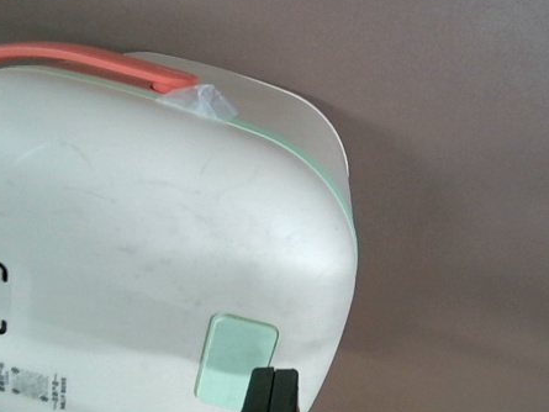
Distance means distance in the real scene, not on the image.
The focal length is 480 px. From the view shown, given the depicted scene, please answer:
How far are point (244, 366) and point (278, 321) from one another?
0.025 meters

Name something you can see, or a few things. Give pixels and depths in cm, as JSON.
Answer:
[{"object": "rice cooker", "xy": [120, 257], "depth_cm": 17.3}]

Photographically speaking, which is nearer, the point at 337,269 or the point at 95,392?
the point at 337,269

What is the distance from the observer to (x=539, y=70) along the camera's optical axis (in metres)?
0.294

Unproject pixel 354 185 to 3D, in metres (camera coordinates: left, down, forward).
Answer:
(-0.058, -0.015, 0.340)

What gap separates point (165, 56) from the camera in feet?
1.054

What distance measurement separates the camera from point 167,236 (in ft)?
0.550

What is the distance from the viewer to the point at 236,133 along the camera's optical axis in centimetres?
17.1

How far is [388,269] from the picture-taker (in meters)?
0.361

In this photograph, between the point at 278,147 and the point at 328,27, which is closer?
the point at 278,147

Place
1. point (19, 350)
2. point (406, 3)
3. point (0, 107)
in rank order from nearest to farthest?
point (0, 107) → point (19, 350) → point (406, 3)

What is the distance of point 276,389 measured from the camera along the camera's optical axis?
5.31 inches

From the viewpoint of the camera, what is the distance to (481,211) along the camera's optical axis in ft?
1.094

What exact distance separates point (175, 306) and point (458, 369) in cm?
30.1

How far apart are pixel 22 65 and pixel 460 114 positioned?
252mm

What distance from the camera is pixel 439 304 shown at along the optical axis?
14.41 inches

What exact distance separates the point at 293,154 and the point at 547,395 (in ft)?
1.171

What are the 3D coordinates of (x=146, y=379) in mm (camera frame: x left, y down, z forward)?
(51, 70, 192)
